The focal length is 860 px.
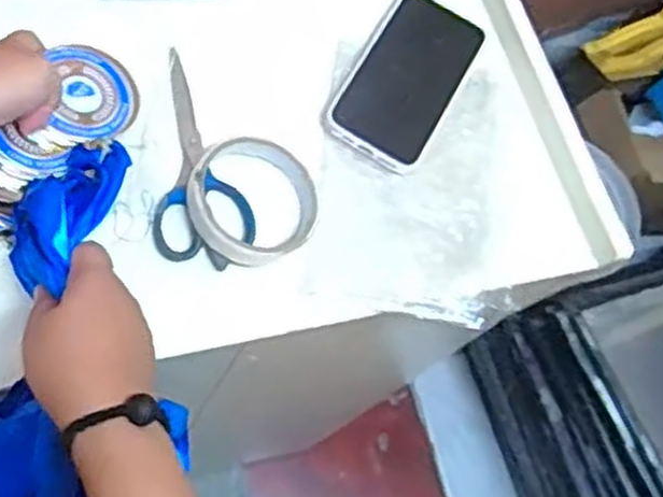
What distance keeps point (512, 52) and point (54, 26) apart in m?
0.346

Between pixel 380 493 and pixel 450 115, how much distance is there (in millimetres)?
922

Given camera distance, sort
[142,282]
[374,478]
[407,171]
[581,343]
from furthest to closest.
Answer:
[374,478] → [581,343] → [407,171] → [142,282]

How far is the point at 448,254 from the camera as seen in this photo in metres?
0.618

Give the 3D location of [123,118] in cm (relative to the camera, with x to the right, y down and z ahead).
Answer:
(-13.7, -8.5, 55.5)

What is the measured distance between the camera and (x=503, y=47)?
0.687 m

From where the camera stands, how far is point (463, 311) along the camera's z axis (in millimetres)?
610

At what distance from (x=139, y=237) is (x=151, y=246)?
0.40 inches

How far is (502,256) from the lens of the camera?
2.055 ft

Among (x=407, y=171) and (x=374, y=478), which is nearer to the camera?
(x=407, y=171)

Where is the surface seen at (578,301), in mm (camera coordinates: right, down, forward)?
(307, 62, 1250)

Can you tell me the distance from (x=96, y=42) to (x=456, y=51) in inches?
10.61

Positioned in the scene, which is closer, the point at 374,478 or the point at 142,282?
the point at 142,282

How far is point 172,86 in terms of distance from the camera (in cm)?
61.2

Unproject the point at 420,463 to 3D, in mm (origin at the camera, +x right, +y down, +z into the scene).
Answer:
(123, 325, 1455)

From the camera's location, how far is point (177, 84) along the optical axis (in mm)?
615

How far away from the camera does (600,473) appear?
128.3cm

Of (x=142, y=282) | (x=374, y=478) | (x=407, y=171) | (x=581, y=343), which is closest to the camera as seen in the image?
(x=142, y=282)

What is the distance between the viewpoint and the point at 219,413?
1322 millimetres

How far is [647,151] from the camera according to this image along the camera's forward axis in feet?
4.213

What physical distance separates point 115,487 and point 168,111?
29.6 cm

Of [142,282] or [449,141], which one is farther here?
[449,141]

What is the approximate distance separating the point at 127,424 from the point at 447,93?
0.370 metres
